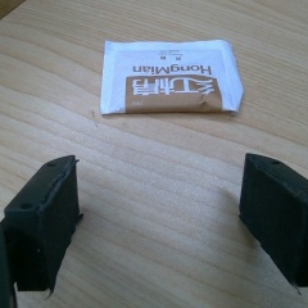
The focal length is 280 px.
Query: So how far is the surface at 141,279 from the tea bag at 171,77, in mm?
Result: I'd say 89 millimetres.
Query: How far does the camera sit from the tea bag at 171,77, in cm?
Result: About 13 centimetres from the camera.
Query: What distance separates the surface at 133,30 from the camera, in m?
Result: It's about 0.16 metres away.
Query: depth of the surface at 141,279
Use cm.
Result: 9 centimetres from the camera.
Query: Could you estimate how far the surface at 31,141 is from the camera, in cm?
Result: About 12 centimetres.
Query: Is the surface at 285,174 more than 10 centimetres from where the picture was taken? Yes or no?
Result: No.
